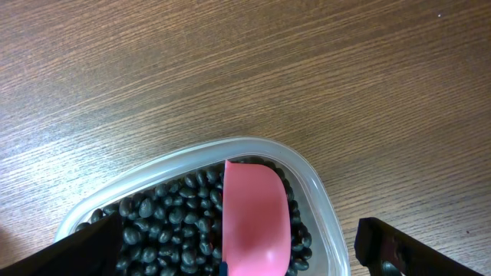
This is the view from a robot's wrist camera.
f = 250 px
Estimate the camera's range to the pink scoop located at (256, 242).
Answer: roughly 5.0 inches
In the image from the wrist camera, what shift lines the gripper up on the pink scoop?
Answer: right 0.3 inches, then down 1.2 inches
